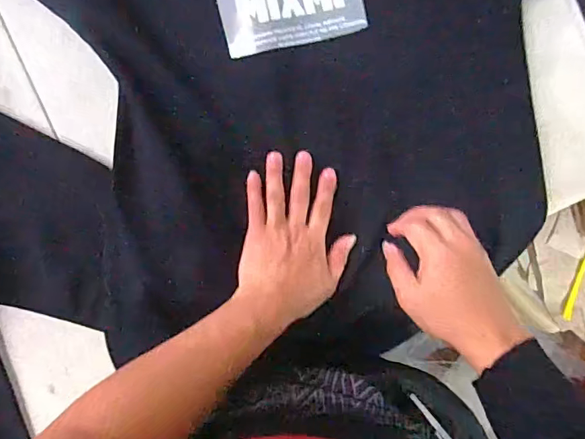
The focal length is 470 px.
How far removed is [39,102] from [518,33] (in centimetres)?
54.9

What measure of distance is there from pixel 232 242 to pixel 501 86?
362 millimetres

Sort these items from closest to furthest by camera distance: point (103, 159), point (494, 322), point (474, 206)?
point (494, 322), point (103, 159), point (474, 206)

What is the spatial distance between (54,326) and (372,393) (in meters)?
0.36

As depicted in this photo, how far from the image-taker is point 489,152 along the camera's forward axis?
1.851ft

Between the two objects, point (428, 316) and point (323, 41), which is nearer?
point (428, 316)

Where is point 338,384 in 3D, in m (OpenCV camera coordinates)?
(0.045, 0.163, 0.482)

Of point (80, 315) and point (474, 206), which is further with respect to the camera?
point (474, 206)

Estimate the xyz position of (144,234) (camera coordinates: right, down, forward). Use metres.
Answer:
(-0.160, 0.015, 0.508)

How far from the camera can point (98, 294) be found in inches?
20.16

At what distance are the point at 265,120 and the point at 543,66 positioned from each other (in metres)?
0.33

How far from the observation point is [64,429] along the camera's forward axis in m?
0.30

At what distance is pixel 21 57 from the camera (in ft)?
1.66

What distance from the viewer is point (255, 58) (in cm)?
51.5

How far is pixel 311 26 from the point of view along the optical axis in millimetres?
523

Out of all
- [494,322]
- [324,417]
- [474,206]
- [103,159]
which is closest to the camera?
[494,322]

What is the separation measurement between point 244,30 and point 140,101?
0.454 ft

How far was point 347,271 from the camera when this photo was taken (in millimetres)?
542

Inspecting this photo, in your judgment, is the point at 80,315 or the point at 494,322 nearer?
the point at 494,322

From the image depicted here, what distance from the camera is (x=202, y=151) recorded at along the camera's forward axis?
0.52m

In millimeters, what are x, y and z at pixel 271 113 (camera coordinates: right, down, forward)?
(-24, -119, 520)

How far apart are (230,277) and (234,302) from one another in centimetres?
4.2

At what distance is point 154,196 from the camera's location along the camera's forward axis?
510 millimetres
